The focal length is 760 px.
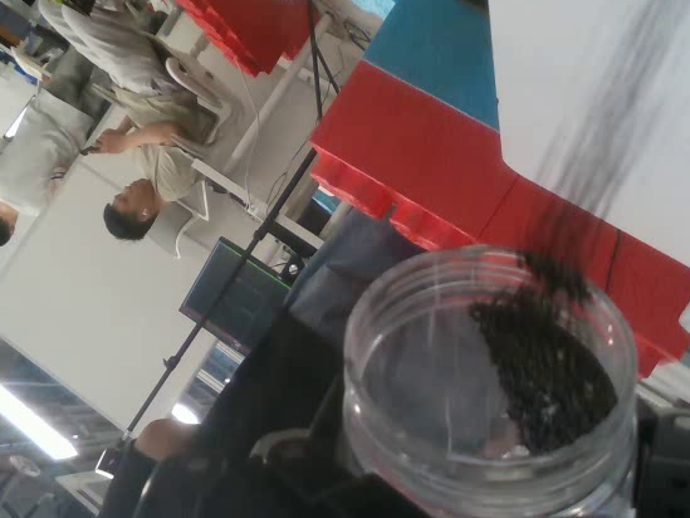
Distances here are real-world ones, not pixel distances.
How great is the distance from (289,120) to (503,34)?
2.40m

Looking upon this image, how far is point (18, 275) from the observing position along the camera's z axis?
3.21 m

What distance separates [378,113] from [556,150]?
0.47 meters

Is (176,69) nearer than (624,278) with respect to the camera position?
No

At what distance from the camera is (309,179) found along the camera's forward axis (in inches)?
117.05

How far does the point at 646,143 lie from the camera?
52.6cm

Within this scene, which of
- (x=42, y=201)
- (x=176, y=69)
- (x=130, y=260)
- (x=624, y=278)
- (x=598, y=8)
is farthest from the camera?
(x=42, y=201)

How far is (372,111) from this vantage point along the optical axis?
1100 millimetres

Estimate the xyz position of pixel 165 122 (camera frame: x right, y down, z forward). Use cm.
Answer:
(-67.4, -51.2, 285.7)

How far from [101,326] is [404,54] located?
2.40 meters

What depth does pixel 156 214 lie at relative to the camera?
2.97 m

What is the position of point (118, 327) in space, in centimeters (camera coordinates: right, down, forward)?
(-93.6, 28.4, 314.7)

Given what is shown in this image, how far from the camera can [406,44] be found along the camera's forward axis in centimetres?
109.8

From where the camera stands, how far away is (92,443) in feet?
16.91

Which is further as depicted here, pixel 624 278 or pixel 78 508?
pixel 78 508

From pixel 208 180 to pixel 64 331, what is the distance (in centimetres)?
98.8

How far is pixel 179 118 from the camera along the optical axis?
289.2 cm

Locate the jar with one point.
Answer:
[432,391]
